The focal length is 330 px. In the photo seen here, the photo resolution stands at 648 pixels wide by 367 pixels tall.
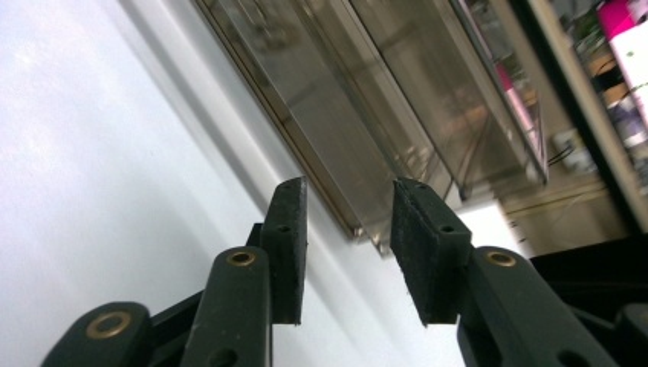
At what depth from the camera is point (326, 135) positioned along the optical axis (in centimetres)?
17.2

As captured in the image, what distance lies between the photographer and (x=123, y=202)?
11.9cm

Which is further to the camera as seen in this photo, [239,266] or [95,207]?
[95,207]

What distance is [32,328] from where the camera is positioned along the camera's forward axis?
0.302 feet

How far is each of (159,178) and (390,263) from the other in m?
0.149

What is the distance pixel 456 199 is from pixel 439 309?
0.277 ft

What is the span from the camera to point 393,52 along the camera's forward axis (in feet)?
0.458

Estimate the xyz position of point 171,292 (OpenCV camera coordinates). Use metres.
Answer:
(-0.055, 0.040, 0.120)

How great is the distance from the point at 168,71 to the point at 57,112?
1.96 inches

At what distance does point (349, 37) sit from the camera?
145 mm

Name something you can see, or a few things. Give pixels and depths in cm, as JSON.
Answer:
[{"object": "box", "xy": [367, 98], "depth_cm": 15.4}]

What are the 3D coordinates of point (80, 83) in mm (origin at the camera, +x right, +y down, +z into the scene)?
(-90, -37, 122)

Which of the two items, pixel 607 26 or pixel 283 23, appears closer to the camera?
pixel 283 23

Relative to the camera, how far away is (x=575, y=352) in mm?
47

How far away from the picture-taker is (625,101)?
1614 mm

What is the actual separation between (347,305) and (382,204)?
0.189ft

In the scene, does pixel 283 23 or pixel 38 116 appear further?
pixel 283 23

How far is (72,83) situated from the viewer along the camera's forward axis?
12.0 centimetres
